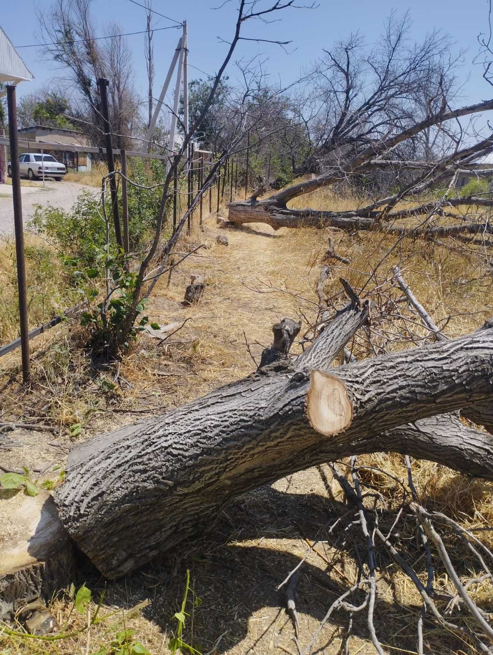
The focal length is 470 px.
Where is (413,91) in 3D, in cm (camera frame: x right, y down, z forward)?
(485, -687, 1371)

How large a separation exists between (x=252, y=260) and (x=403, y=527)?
649 centimetres

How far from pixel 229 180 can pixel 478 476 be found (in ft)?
56.2

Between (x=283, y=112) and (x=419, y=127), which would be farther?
(x=283, y=112)

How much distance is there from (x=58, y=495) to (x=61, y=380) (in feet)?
5.14

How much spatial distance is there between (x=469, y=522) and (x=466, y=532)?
2.74 feet

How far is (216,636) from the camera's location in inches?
78.1

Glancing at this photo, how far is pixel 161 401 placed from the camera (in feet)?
11.9

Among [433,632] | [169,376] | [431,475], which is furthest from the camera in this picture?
[169,376]

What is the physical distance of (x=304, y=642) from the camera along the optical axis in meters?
1.99

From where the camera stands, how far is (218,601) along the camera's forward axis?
2135mm

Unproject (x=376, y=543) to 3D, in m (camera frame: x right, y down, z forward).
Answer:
(0.70, 1.17, 2.55)

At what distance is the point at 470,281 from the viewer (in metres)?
6.21

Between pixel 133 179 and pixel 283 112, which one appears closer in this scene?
pixel 133 179

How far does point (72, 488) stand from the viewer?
6.85 ft

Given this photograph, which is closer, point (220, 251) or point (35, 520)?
point (35, 520)

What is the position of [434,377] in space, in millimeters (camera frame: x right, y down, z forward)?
(822, 217, 2061)

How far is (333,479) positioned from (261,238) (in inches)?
338

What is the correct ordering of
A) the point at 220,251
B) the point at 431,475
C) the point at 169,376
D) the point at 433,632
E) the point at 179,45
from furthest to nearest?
the point at 179,45 → the point at 220,251 → the point at 169,376 → the point at 431,475 → the point at 433,632

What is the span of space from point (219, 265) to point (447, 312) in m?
4.14

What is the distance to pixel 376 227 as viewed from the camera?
8.13m

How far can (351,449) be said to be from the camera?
2404 millimetres

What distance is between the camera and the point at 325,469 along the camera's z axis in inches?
124
